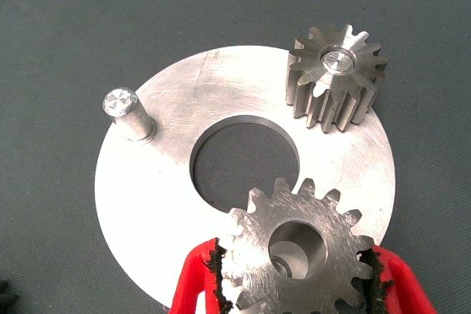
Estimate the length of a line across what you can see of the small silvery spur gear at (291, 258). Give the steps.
True size ≈ 3.3 cm
Opposite edges: (225, 258), (357, 258)
Size in the image = 357 - 225 = 132 px
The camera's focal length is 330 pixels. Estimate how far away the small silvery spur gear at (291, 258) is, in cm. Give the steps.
Distance = focal length · true size / size in the image = 330 · 3.3 / 132 = 8.2 cm
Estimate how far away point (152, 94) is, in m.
0.155
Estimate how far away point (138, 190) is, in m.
0.141
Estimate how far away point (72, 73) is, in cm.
17.0
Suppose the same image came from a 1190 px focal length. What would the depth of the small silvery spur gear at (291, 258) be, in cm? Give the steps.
Distance = focal length · true size / size in the image = 1190 · 3.3 / 132 = 29.8 cm
